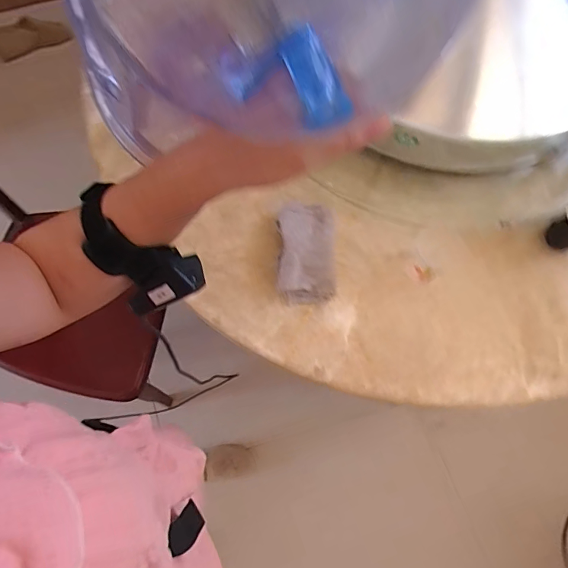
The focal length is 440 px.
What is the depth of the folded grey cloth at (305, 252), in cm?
70.0
